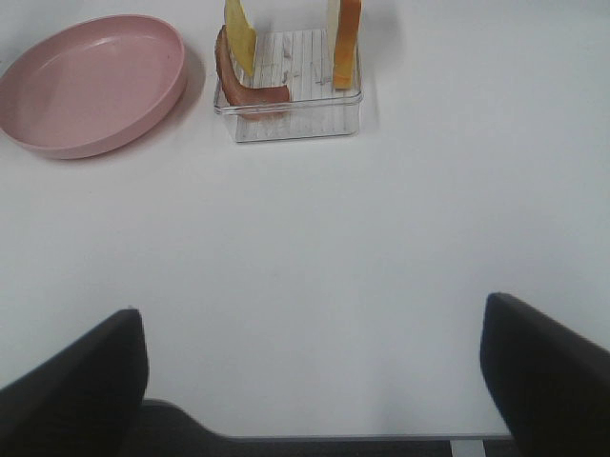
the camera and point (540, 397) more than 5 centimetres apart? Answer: Yes.
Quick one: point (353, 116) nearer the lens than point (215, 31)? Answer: Yes.
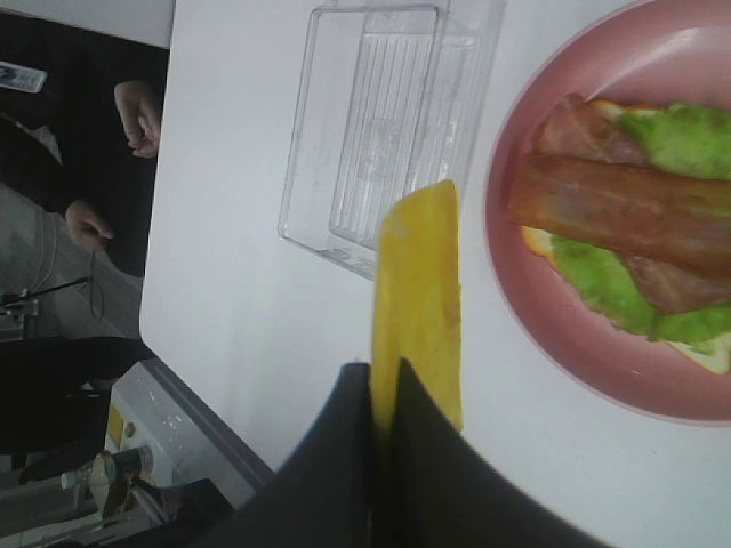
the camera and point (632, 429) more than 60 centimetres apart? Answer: No.
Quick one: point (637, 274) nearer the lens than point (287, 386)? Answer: Yes.
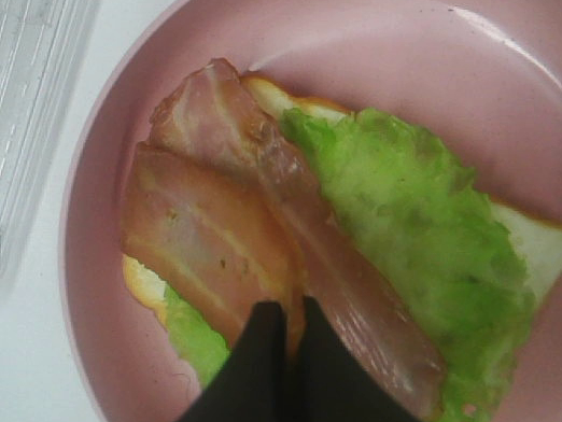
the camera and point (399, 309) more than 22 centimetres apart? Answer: No.
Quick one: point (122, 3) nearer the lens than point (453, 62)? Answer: No.
